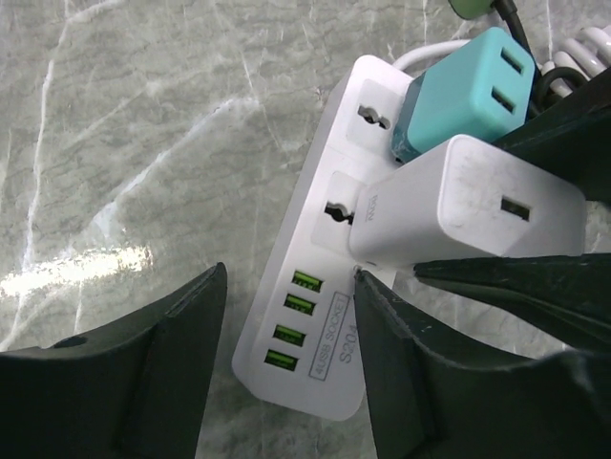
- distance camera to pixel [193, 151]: 17 cm
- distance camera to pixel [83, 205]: 15 cm
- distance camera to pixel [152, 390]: 8 cm
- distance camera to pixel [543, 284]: 9 cm
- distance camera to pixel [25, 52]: 16 cm
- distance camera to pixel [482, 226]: 10 cm
